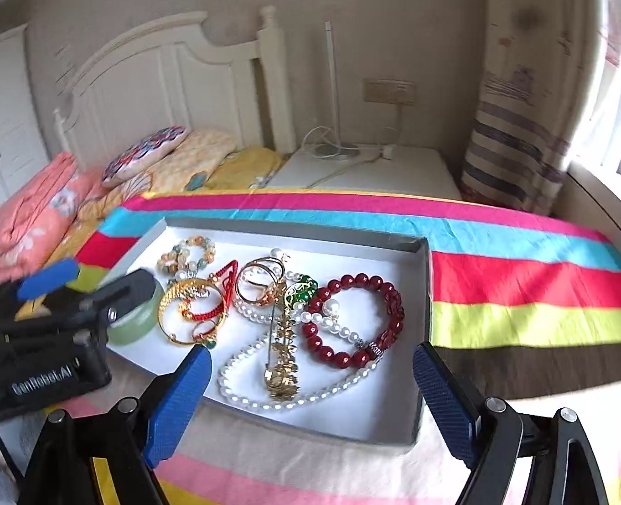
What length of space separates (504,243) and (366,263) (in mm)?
166

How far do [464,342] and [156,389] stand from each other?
196mm

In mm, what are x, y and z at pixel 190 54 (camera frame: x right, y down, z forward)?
(-464, -780, 821)

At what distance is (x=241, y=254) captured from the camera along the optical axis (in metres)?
0.277

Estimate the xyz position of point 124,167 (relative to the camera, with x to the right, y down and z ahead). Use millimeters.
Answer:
(-615, -296, 756)

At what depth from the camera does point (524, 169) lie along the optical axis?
530mm

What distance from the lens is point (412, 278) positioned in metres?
0.224

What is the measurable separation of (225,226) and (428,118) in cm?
88.2

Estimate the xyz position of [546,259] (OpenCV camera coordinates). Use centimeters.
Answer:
(26.3, 0.2, 23.2)

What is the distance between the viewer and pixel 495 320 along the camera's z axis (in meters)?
0.186

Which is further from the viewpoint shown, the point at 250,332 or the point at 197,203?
the point at 197,203

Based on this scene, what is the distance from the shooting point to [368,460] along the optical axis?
4.91 inches

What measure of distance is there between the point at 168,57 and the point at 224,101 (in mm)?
346

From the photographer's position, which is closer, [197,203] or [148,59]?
[197,203]

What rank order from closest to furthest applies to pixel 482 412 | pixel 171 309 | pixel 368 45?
pixel 482 412 → pixel 171 309 → pixel 368 45

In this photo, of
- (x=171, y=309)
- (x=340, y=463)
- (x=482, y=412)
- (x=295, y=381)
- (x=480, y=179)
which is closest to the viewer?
(x=482, y=412)

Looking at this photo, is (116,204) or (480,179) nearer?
(480,179)

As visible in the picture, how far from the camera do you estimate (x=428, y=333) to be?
0.505 ft

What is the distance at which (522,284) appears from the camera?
211 mm

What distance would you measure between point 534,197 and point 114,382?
700 millimetres

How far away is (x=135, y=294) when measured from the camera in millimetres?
124

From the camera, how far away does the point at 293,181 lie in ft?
2.432

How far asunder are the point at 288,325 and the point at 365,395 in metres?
0.071
